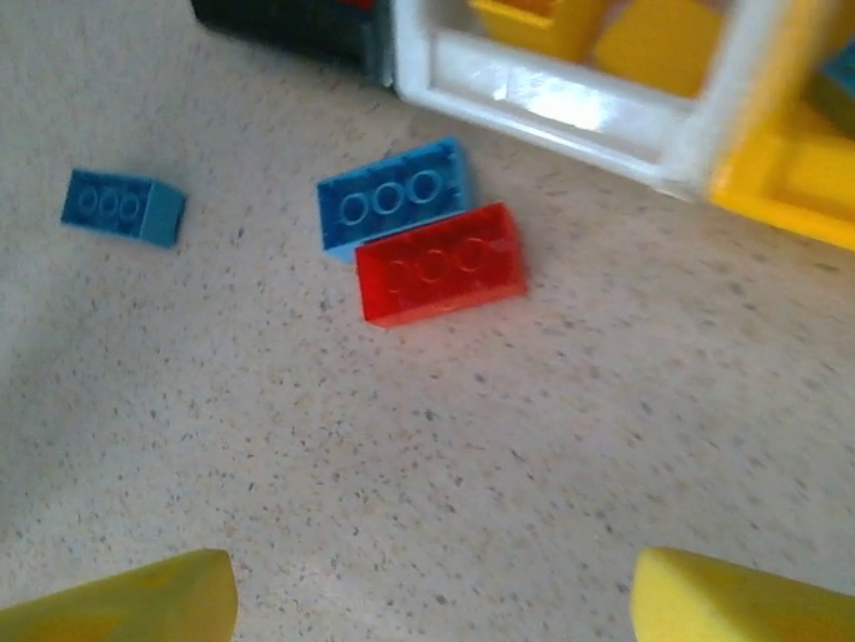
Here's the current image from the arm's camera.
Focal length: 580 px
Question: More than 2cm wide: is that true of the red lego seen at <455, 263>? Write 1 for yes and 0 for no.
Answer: 1

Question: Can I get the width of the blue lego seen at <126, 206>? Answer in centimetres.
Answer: 3.1cm

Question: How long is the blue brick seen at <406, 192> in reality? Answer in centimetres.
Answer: 6.4cm

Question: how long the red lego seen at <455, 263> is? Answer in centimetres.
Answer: 6.5cm

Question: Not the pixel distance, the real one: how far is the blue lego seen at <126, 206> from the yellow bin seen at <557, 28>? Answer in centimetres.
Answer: 22.5cm

